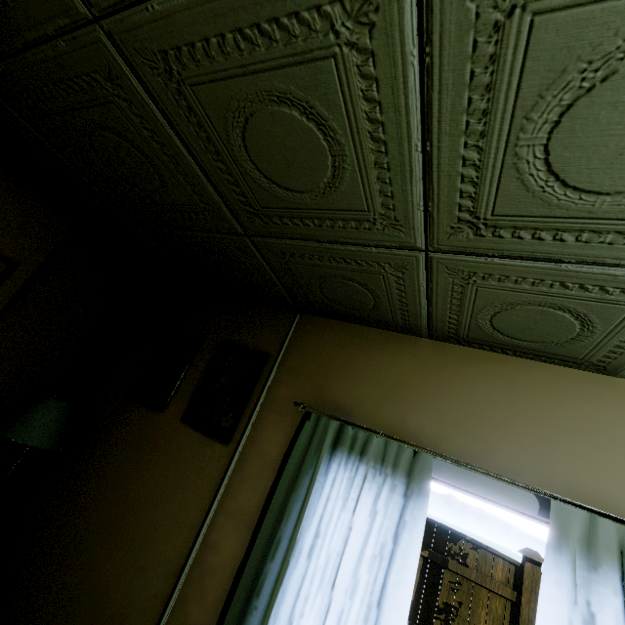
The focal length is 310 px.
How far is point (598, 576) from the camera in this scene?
1.32m

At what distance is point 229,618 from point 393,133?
2374 millimetres

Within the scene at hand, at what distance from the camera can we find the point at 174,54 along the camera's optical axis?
1.00 m

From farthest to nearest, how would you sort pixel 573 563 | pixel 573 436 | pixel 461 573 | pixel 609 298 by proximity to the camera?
pixel 461 573
pixel 573 436
pixel 573 563
pixel 609 298

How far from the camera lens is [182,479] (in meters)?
2.17

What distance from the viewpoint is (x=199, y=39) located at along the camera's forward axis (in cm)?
93

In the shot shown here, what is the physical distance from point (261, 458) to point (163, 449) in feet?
2.68

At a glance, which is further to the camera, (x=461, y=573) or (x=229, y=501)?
(x=461, y=573)

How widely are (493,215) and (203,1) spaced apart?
3.54 ft

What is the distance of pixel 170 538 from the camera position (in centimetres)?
200

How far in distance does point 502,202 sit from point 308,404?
1.63 m

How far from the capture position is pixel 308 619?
5.07 ft

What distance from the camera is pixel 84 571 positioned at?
206 cm

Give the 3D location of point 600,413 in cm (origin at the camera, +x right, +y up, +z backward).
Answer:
(150, -53, -163)

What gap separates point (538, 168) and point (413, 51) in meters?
0.48

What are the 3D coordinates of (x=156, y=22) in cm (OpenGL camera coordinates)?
(-47, 87, -94)

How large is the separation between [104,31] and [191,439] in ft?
7.41

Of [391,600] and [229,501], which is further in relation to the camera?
[229,501]

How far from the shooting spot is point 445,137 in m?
0.92

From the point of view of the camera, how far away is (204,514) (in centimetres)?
200

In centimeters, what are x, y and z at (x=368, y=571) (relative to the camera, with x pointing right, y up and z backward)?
(28, -130, -156)

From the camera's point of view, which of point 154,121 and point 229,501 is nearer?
point 154,121

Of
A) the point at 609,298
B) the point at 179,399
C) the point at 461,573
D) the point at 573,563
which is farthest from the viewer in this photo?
the point at 461,573
